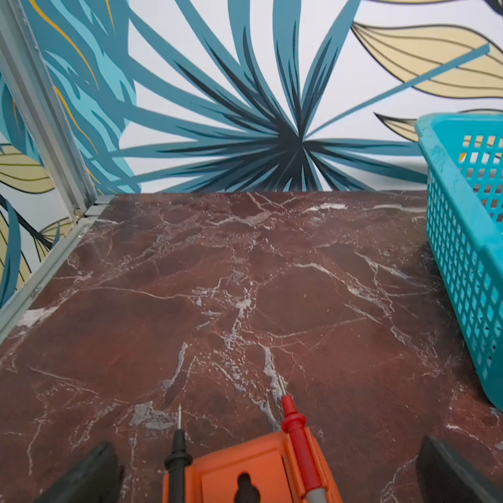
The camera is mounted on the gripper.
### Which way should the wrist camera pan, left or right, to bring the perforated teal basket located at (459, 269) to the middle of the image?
right

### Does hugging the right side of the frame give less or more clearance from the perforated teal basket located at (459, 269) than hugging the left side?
less

